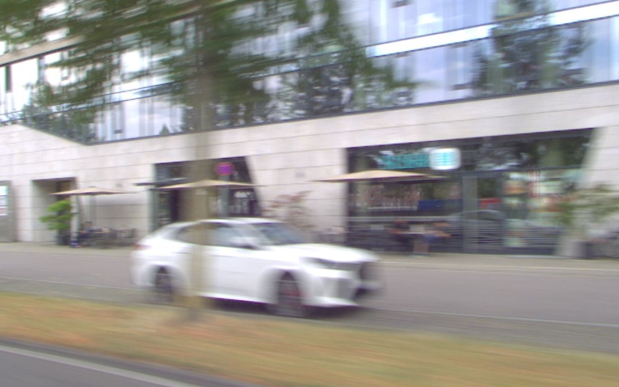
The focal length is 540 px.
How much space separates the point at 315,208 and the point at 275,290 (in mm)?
12590

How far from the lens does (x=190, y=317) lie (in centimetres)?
689

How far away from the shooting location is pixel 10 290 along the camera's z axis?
11.3 m

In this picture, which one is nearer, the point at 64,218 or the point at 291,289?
the point at 291,289

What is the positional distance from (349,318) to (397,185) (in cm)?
1404

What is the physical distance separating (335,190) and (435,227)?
3.88 m

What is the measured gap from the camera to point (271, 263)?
849 cm

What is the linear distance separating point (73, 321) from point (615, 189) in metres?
15.1

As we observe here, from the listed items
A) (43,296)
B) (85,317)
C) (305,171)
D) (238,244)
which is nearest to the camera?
(85,317)

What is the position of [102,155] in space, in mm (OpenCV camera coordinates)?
(-10473, -1809, 27045)

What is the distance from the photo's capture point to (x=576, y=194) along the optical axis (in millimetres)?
16825

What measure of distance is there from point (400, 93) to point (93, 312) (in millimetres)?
5733

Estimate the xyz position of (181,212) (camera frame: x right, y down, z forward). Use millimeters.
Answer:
(-6100, 881, 25432)

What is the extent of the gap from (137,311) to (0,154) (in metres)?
28.3

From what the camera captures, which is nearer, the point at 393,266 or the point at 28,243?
the point at 393,266

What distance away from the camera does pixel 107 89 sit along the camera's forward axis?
8.41m

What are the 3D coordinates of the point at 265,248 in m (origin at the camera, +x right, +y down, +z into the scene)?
(-0.72, 0.86, 8.73)

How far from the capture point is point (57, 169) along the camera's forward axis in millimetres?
28802

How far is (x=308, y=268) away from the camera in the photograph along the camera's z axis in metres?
8.20

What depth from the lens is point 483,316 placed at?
873cm

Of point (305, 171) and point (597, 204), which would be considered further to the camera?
point (305, 171)

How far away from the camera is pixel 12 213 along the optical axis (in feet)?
98.2

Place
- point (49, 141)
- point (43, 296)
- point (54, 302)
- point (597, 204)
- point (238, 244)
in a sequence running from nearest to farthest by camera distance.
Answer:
point (238, 244) < point (54, 302) < point (43, 296) < point (597, 204) < point (49, 141)
